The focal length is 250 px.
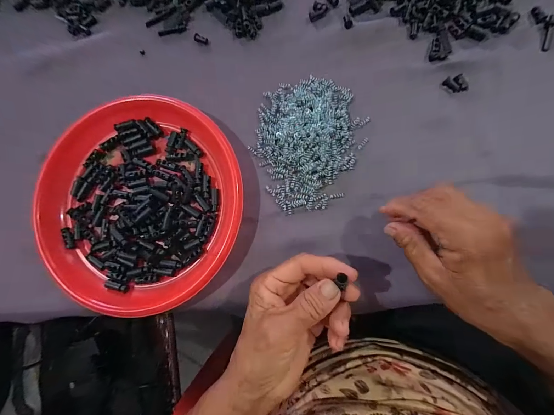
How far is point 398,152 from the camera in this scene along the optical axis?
0.859ft

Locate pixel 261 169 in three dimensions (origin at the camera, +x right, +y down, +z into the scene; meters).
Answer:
(-0.017, -0.042, 0.276)

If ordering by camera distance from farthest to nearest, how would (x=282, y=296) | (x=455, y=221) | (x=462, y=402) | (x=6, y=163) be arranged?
(x=6, y=163)
(x=462, y=402)
(x=282, y=296)
(x=455, y=221)

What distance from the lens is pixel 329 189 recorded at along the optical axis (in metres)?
0.264

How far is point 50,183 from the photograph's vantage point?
276mm

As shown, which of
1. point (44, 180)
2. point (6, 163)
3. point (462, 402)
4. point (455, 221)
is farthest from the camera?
point (6, 163)

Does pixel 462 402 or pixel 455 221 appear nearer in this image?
pixel 455 221

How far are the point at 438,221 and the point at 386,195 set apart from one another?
0.082 meters

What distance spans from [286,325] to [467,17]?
351 millimetres

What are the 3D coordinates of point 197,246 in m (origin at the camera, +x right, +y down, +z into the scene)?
(-0.084, 0.042, 0.266)

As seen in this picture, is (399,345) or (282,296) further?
(399,345)

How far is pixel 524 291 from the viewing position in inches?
6.81

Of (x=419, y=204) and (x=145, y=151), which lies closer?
(x=419, y=204)

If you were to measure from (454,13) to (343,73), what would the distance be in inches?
4.92

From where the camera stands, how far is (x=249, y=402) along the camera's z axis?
185 millimetres

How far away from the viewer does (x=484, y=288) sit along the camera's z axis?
0.561ft

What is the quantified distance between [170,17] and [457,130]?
0.356m

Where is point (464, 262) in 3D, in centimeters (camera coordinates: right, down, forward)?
(13.1, 3.8, 17.5)

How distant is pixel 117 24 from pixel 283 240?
0.343 m

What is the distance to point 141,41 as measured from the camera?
30.9 cm

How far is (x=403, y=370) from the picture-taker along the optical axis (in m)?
0.259

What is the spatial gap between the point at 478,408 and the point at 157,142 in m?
0.425

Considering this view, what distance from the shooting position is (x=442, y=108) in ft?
0.853
